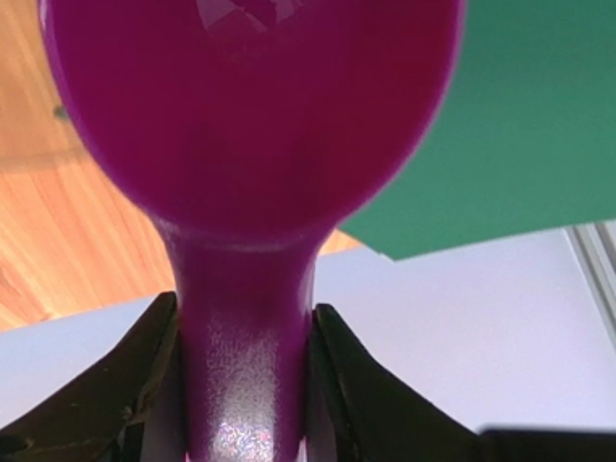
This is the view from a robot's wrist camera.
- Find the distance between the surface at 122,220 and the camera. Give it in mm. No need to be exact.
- 350 mm
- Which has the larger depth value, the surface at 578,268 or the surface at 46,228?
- The surface at 578,268
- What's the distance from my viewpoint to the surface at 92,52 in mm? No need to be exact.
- 87 mm
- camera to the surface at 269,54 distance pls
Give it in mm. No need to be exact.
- 88 mm
